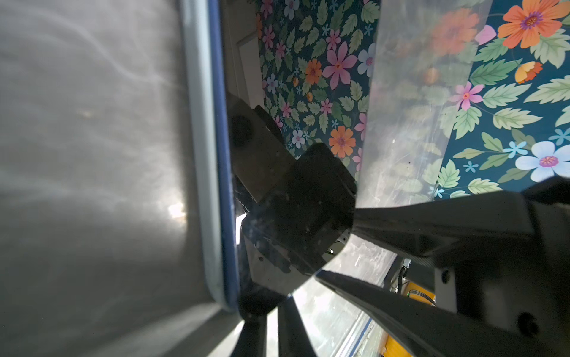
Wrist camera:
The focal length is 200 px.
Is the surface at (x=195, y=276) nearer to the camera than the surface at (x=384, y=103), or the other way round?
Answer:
The surface at (x=195, y=276).
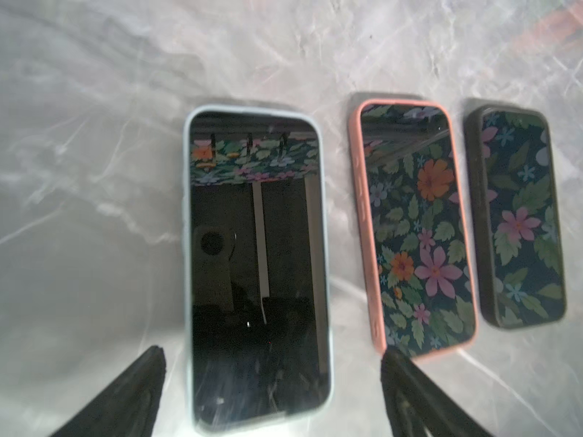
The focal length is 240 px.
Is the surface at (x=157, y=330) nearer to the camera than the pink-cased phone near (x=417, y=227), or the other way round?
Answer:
The surface at (x=157, y=330).
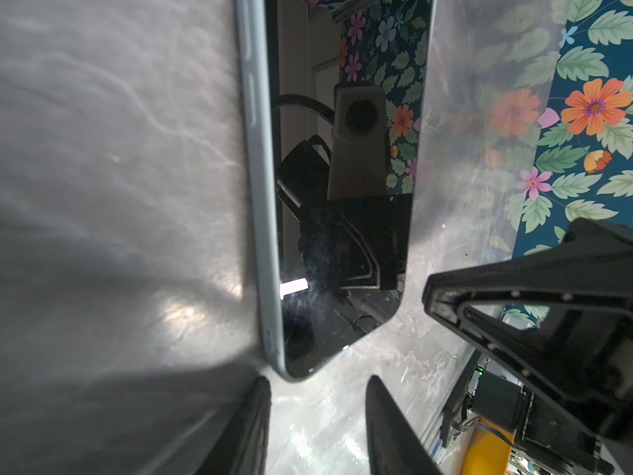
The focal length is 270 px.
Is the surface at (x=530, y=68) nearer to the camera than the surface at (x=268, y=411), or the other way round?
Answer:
The surface at (x=268, y=411).
